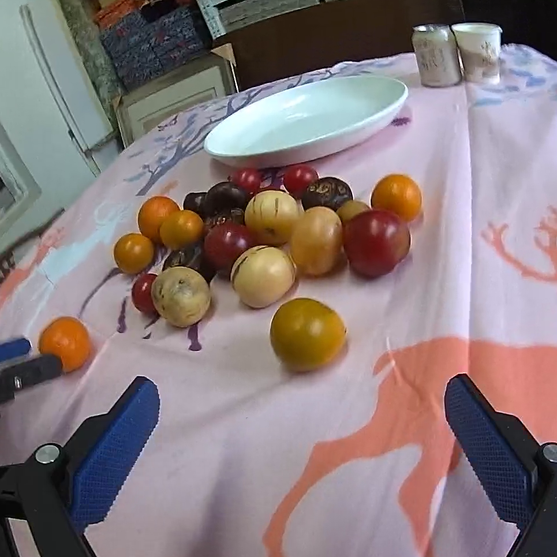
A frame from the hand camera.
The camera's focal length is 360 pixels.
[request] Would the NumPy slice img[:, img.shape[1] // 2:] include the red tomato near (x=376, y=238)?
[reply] yes
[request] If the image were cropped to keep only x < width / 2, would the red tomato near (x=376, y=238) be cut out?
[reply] yes
